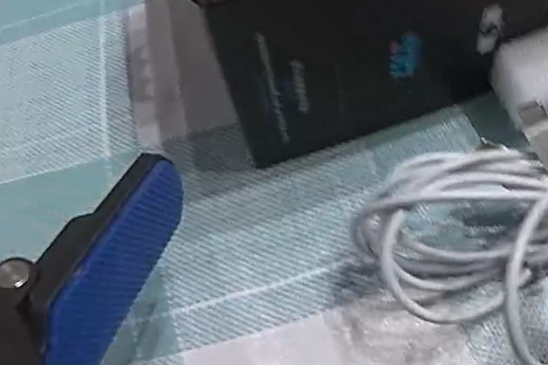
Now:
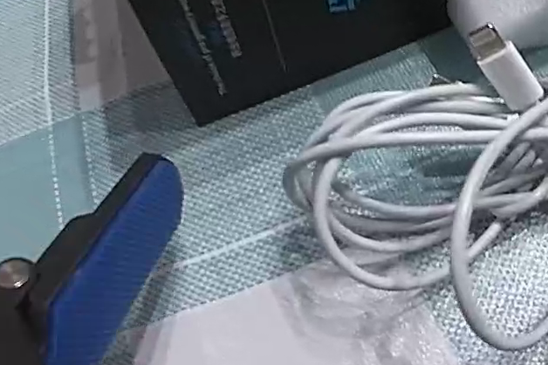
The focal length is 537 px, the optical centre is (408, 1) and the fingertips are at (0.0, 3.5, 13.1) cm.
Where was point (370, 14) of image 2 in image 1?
[422, 79]
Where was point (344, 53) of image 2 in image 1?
[394, 112]
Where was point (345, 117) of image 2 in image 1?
[409, 174]
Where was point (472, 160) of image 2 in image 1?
[516, 217]
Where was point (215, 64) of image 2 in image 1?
[284, 116]
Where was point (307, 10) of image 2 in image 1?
[370, 74]
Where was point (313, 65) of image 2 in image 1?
[367, 121]
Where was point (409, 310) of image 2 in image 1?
[447, 341]
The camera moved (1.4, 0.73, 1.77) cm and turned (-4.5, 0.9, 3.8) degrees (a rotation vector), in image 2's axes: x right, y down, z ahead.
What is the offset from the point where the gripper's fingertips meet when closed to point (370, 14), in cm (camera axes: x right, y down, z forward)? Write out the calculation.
Match in image 1: (422, 79)
Lens distortion: small
Corrected for the turn = (422, 79) rotated by (4.5, -0.9, -3.8) degrees = (417, 36)
Shift in x = 417 − 370 = 47 px
Pixels from centre = 417 − 408 = 9 px
Depth = (focal length × move right − pixels from centre × move ahead) ÷ shift = (537 × 1.4 − 9 × 1.77) ÷ 47 = (751.8 − 15.93) ÷ 47 = 735.87 ÷ 47 = 15.7 cm
Right of the camera = (x − centre x) × depth ÷ focal length = (370 − 408) × 15.7 ÷ 537 = -1.1 cm
Down from the camera = (y − centre y) × depth ÷ focal length = (14 − 1) × 15.7 ÷ 537 = 0.4 cm
From the fingertips = (right, down, depth) − fingertips = (-1.1, 0.4, 15.7) − (0.0, 3.5, 13.1) = (-1.1, -3.1, 2.6) cm
Between the fingers? no
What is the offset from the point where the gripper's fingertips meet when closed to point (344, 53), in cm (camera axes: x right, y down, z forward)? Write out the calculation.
Match in image 1: (394, 112)
Lens distortion: small
Corrected for the turn = (394, 112) rotated by (4.5, -0.9, -3.8) degrees = (392, 70)
Shift in x = 392 − 344 = 48 px
Pixels from centre = 392 − 408 = -16 px
Depth = (focal length × move right − pixels from centre × move ahead) ÷ shift = (537 × 1.4 − (-16) × 1.77) ÷ 48 = (751.8 − (-28.32)) ÷ 48 = 780.12 ÷ 48 = 16.3 cm
Right of the camera = (x − centre x) × depth ÷ focal length = (344 − 408) × 16.3 ÷ 537 = -1.9 cm
Down from the camera = (y − centre y) × depth ÷ focal length = (53 − 1) × 16.3 ÷ 537 = 1.6 cm
From the fingertips = (right, down, depth) − fingertips = (-1.9, 1.6, 16.3) − (0.0, 3.5, 13.1) = (-1.9, -1.9, 3.2) cm
Between the fingers? no
